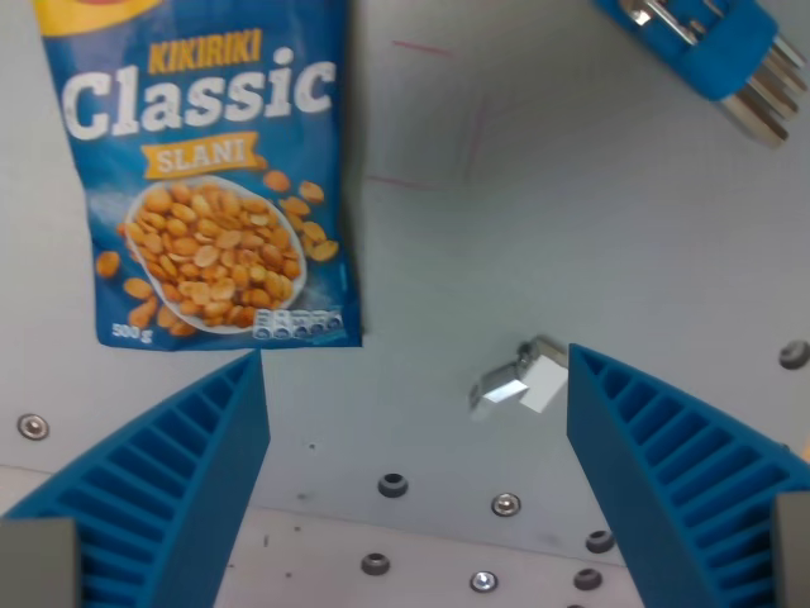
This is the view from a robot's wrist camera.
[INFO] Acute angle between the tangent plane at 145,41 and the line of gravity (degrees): 85
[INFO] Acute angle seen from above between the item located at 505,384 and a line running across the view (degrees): 41
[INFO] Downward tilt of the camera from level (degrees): 66
